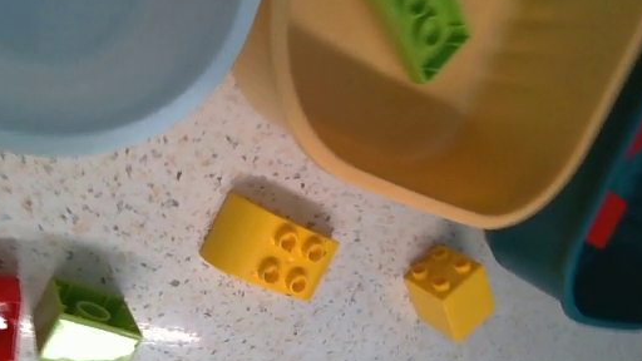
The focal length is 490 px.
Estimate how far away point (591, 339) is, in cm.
43.1
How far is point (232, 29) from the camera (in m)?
0.121
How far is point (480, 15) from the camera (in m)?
0.234
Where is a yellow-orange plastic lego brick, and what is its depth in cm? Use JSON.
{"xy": [253, 245], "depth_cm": 20.6}
